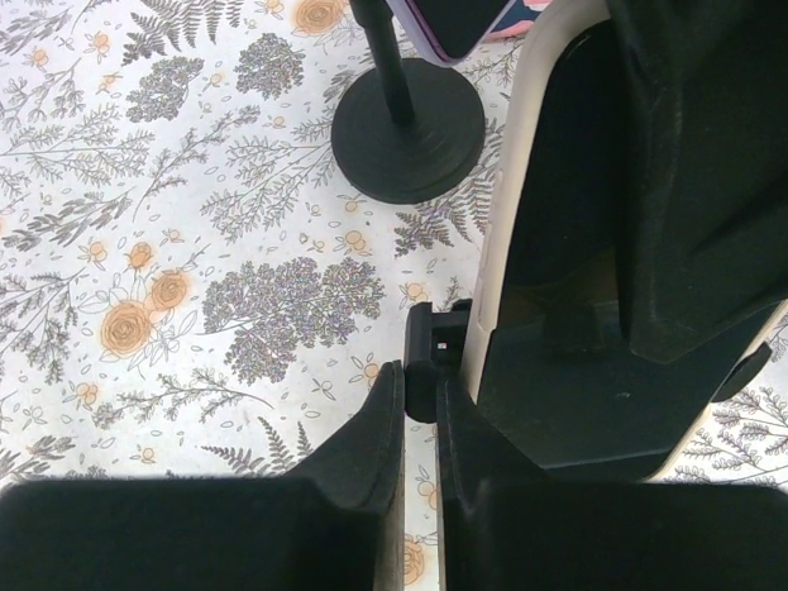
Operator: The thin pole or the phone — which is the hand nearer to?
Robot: Out of the thin pole and the phone, the TCP is closer to the phone.
